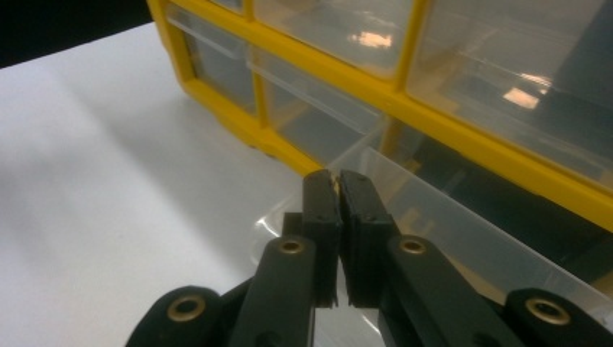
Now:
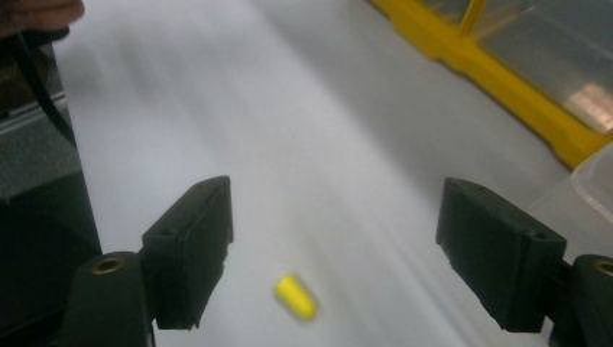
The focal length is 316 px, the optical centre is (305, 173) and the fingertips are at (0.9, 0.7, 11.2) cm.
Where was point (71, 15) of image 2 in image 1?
out of view
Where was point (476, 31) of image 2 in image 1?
[272, 123]
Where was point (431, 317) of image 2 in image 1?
out of view
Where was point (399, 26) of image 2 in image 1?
[224, 124]
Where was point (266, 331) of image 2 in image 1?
out of view
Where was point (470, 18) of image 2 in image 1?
[263, 115]
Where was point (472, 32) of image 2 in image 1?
[270, 124]
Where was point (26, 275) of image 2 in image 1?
out of view
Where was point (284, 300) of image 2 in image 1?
out of view
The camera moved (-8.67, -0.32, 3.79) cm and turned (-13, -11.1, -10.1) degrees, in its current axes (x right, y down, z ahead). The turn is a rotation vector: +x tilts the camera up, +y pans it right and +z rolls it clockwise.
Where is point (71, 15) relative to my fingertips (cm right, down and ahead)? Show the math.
Same point in image 1: out of view, so can't triangulate
Depth ≈ 22.0 cm
Right of the camera ≈ -16.5 cm
Down from the camera ≈ -11.2 cm
Offset = (right, down, depth) − fingertips = (-16.5, -11.2, 22.0) − (0.9, 0.7, 11.2) = (-17.4, -11.9, 10.8) cm
If I closed now, would that point be between the fingertips? no
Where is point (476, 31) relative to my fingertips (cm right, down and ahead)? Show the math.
Same point in image 1: (272, 123)
Lens distortion: small
Corrected for the turn = (272, 123) rotated by (13, 11.1, 10.1) degrees = (350, 46)
Shift in x = 350 − 476 = -126 px
Pixels from centre = 350 − 305 = 45 px
Depth = (focal length × move right − pixels from centre × move ahead) / shift = (316 × (-8.67) − 45 × 3.79) / (-126) = (-2739.72 − 170.55) / (-126) = -2910.27 / (-126) = 23.1 cm
Right of the camera ≈ 12.6 cm
Down from the camera ≈ -10.5 cm
Offset = (right, down, depth) − fingertips = (12.6, -10.5, 23.1) − (0.9, 0.7, 11.2) = (11.7, -11.2, 11.9) cm
If I closed now, would that point be between the fingertips? no
